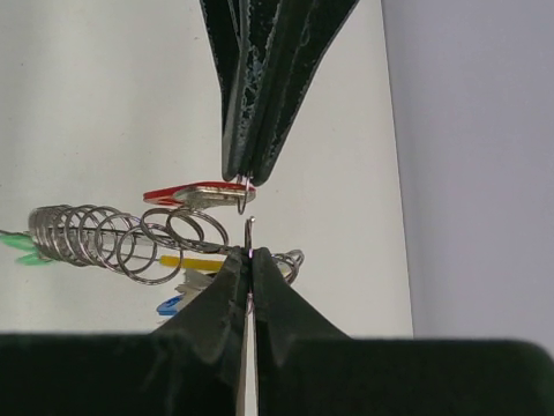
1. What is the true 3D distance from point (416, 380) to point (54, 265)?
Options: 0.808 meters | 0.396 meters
0.396 meters
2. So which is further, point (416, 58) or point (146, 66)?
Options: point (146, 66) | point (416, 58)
point (416, 58)
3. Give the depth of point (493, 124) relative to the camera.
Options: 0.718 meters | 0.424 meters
0.718 meters
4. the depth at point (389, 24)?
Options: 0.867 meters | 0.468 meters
0.867 meters
